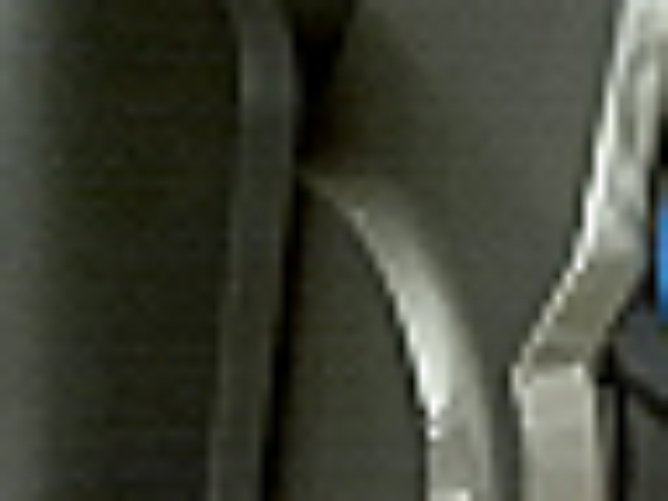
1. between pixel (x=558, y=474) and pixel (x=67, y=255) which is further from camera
pixel (x=67, y=255)
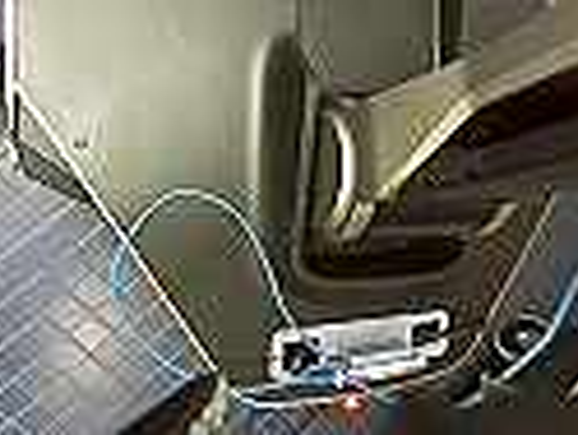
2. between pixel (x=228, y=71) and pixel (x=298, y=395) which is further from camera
pixel (x=298, y=395)
